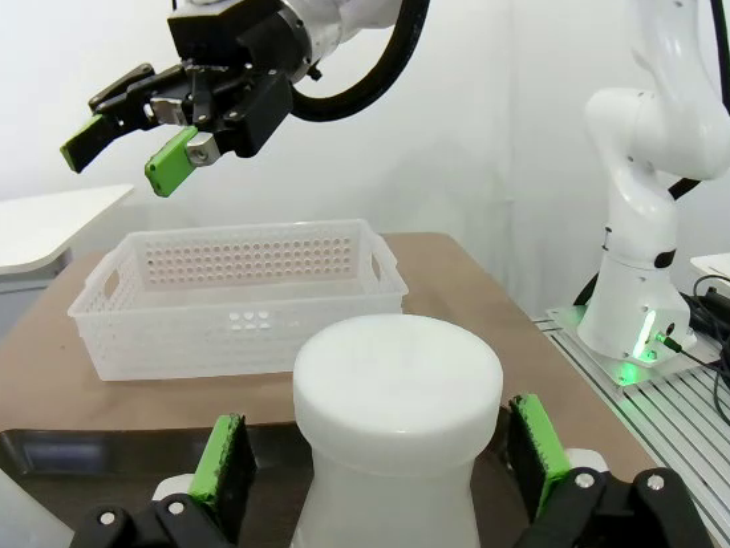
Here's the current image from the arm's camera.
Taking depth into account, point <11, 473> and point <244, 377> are 21.1 cm apart.
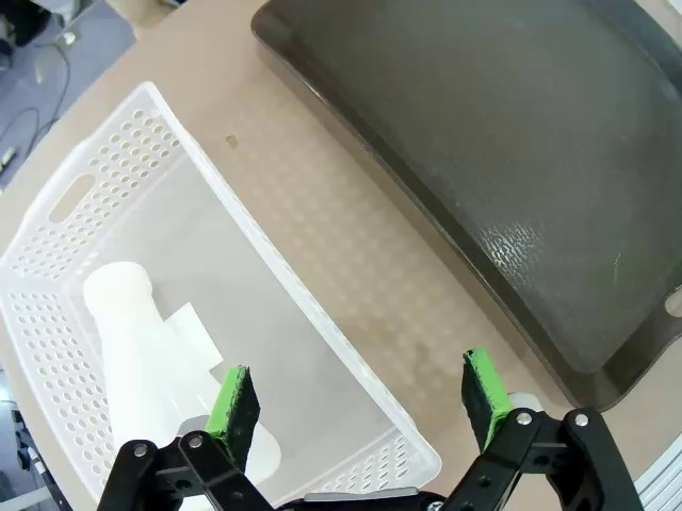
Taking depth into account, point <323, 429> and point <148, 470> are 17.4 cm apart.
